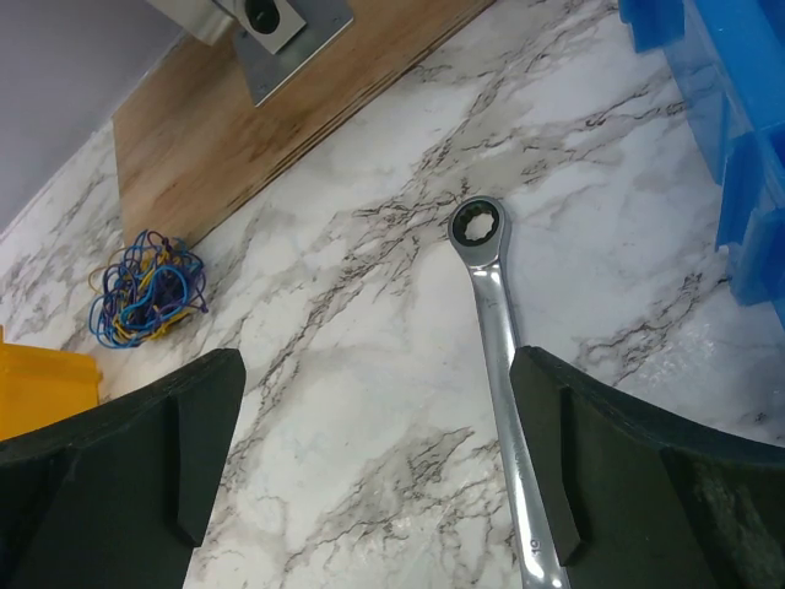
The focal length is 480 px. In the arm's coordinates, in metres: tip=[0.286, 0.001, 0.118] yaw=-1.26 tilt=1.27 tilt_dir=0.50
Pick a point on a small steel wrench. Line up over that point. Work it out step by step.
Small steel wrench: at (483, 254)
Where the gripper would land: (494, 399)
Error right in the image ~ 0.003 m
Error up in the image ~ 0.072 m
Image right, in the arm's axes = (cos(yaw), sin(yaw)) = (cos(-1.26), sin(-1.26)) = (0.306, -0.952)
Image up, in the arm's axes = (-sin(yaw), cos(yaw)) = (0.952, 0.306)
Move = error right * image right + error up * image up = 0.003 * (0.306, -0.952) + 0.072 * (0.952, 0.306) = (0.069, 0.019) m
Goal = tip + move = (0.286, 0.001) + (0.069, 0.019) = (0.355, 0.020) m
Distance to move = sqrt(0.069**2 + 0.019**2) = 0.072 m
Lined up already (within 0.02 m)? 0.072 >= 0.02, so no
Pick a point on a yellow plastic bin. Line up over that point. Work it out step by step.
Yellow plastic bin: at (47, 385)
Where the gripper would land: (494, 399)
Error right in the image ~ -0.339 m
Error up in the image ~ 0.031 m
Image right, in the arm's axes = (cos(yaw), sin(yaw)) = (cos(-1.26), sin(-1.26)) = (0.306, -0.952)
Image up, in the arm's axes = (-sin(yaw), cos(yaw)) = (0.952, 0.306)
Move = error right * image right + error up * image up = -0.339 * (0.306, -0.952) + 0.031 * (0.952, 0.306) = (-0.074, 0.332) m
Goal = tip + move = (0.286, 0.001) + (-0.074, 0.332) = (0.212, 0.333) m
Distance to move = sqrt((-0.074)**2 + 0.332**2) = 0.340 m
Lined up already (within 0.02 m)? 0.340 >= 0.02, so no
